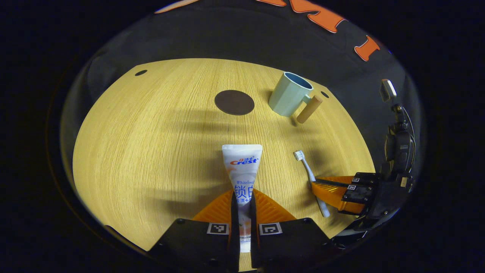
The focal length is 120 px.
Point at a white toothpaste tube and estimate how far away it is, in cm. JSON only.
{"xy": [242, 167], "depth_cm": 12.8}
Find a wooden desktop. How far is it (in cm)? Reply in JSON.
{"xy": [151, 144], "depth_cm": 16.9}
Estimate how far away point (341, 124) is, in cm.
35.9
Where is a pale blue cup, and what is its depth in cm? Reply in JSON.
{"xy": [288, 93], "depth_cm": 22.9}
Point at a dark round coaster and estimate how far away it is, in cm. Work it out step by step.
Location: (234, 102)
Edge pixels: (214, 99), (254, 105)
Apparent span = sqrt((254 - 214)**2 + (105 - 99)**2) = 40 px
Physical span ~ 9.3 cm
Depth = focal length * physical span / apparent span = 120 * 9.3 / 40 = 27.9 cm
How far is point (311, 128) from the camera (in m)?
0.29
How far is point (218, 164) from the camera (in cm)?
18.5
